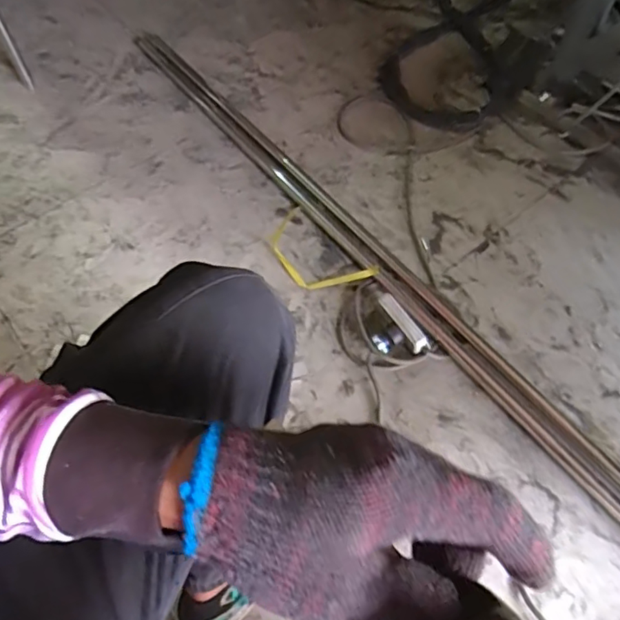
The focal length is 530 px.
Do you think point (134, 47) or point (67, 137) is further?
point (134, 47)

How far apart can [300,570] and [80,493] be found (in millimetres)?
103

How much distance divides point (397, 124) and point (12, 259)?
0.793 meters

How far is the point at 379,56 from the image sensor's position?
4.087ft

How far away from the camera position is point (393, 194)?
40.93 inches

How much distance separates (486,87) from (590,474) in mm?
831

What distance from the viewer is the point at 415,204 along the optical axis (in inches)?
40.61

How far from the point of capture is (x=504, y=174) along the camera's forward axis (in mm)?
1074

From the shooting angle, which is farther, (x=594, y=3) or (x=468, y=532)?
(x=594, y=3)

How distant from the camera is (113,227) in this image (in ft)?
3.269

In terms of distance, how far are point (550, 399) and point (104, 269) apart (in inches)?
31.15

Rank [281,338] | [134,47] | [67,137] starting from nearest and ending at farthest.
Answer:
[281,338] < [67,137] < [134,47]

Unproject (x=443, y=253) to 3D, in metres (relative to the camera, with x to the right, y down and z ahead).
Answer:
(0.245, -0.104, 0.978)

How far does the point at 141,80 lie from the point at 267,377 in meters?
1.041

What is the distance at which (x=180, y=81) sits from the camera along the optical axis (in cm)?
121.7

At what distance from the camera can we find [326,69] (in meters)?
1.208

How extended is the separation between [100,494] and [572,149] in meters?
1.146

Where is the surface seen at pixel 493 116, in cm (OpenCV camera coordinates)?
(39.3, -41.3, 114.2)

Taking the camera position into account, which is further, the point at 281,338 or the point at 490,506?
the point at 281,338

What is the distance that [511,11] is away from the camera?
129.0 centimetres

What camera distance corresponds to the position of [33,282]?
3.108 ft

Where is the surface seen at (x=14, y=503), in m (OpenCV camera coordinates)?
(-0.135, 0.088, 0.244)

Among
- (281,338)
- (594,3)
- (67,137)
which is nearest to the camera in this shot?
(281,338)
